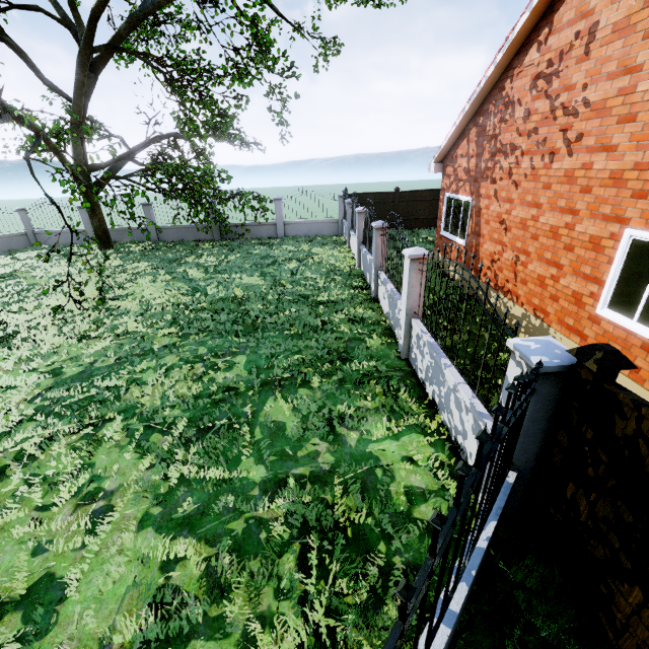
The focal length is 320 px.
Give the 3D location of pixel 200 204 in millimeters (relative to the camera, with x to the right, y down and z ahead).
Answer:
(-6053, -5856, 15812)

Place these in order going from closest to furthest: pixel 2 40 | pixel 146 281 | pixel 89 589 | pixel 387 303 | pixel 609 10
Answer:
pixel 89 589, pixel 609 10, pixel 387 303, pixel 146 281, pixel 2 40

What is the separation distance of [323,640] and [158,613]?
160 centimetres

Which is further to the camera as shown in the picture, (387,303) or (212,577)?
(387,303)

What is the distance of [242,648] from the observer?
10.0ft

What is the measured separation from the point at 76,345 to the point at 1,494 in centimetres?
457

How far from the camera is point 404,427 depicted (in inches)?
207

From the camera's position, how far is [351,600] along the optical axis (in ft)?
11.0

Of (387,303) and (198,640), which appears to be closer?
(198,640)

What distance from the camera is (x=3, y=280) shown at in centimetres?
1395

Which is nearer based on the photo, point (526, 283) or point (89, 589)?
point (89, 589)

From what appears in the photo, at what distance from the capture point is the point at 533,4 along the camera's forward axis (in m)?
6.13

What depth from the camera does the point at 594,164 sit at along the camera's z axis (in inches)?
212

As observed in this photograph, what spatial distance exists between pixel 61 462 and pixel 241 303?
5.96 m

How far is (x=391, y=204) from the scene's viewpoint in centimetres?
1884

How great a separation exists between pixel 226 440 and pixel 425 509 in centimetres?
310

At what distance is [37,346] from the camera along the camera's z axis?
8.23m

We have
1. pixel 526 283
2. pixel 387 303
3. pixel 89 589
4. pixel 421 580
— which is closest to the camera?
pixel 421 580

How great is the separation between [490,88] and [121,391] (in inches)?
434

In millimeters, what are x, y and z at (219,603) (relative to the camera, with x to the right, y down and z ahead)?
(-1048, 2790, 3240)

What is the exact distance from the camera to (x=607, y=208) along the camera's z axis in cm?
520

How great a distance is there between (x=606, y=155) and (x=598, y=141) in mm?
323

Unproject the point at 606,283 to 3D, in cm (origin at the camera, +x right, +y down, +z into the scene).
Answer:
(459, -67, 527)
